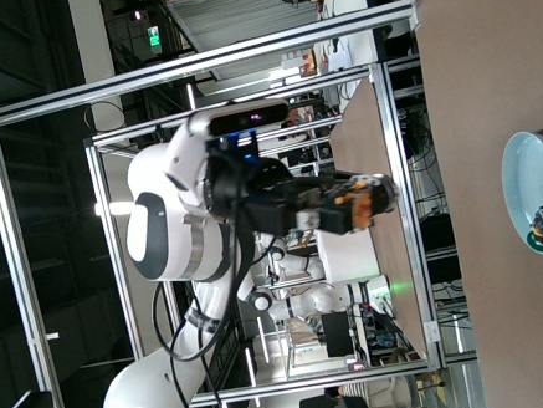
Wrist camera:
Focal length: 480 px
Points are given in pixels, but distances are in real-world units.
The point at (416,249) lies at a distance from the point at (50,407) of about 181.5cm.
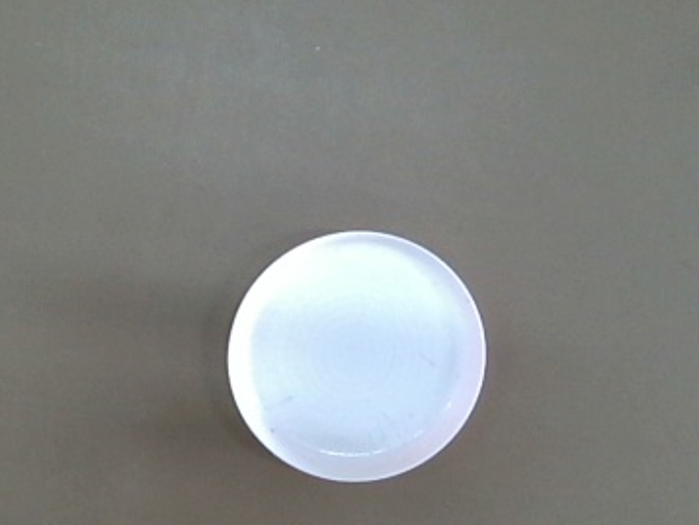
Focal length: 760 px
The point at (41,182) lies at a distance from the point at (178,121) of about 10.8cm.
